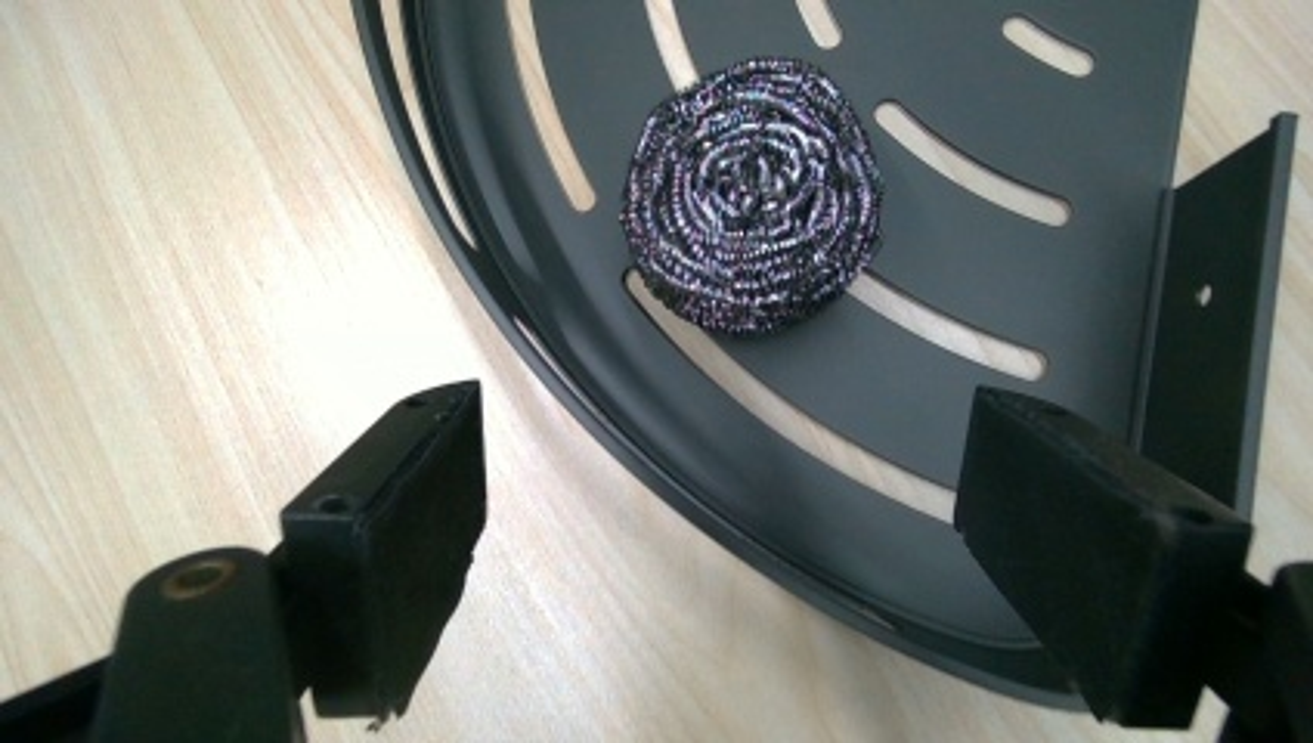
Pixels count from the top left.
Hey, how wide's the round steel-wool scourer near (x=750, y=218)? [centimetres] I'd estimate 5.5 cm.
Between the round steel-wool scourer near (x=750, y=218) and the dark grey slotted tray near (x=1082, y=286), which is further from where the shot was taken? Looks like the dark grey slotted tray.
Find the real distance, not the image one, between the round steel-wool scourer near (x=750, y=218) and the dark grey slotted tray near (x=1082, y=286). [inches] That's roughly 3.7 in.
